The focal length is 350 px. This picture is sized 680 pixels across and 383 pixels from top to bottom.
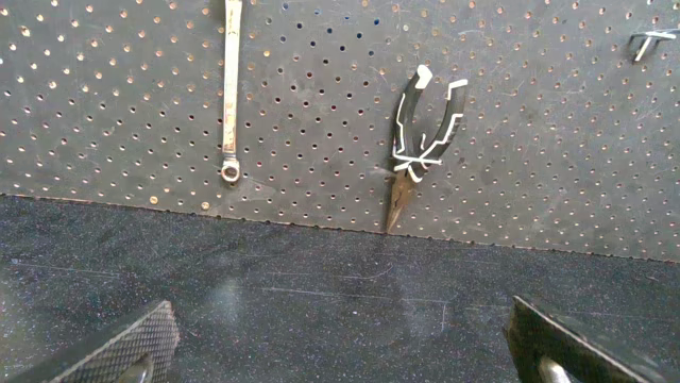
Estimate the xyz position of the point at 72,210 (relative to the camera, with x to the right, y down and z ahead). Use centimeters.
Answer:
(-25.8, 1.7, 33.9)

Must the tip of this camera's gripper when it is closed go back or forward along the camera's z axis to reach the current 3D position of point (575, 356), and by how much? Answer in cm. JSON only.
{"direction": "back", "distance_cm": 3.1}

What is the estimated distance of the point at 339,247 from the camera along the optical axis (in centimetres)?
35.4

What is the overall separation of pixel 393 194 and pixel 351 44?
15.3 centimetres

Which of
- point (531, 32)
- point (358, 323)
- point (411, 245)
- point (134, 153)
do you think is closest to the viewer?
point (358, 323)

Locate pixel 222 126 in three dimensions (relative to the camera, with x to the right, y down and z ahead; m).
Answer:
(-0.104, -0.063, 0.324)

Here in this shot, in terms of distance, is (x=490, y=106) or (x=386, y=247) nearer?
(x=490, y=106)

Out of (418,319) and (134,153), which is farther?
(134,153)

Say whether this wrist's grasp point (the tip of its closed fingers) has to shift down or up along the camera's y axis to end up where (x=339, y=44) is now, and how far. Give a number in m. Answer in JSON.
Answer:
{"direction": "up", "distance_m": 0.164}

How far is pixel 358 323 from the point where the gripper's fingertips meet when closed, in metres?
0.195

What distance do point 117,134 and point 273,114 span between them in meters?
0.150

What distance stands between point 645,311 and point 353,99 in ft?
1.182

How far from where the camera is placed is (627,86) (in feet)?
1.057

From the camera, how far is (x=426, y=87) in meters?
0.317

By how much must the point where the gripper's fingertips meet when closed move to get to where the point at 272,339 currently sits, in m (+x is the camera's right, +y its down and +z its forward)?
(-0.044, 0.073, 0.157)

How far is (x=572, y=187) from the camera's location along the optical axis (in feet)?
1.212

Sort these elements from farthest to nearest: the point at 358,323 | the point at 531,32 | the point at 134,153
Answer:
the point at 134,153 > the point at 531,32 > the point at 358,323

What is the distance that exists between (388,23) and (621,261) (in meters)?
0.393

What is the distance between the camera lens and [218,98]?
1.028 ft

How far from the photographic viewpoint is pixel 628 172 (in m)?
0.363

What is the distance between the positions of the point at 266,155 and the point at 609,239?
40.8 cm

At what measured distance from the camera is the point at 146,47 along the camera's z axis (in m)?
0.292

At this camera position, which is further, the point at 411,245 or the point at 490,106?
the point at 411,245

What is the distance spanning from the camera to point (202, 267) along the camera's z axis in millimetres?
302

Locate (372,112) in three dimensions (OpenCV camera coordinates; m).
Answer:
(0.038, -0.076, 0.325)

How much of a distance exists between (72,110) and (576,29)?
1.505 feet

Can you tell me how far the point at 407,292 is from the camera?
0.315 metres
